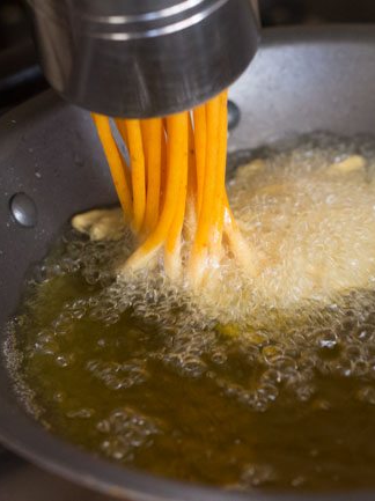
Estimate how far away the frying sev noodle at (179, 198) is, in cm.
51.3
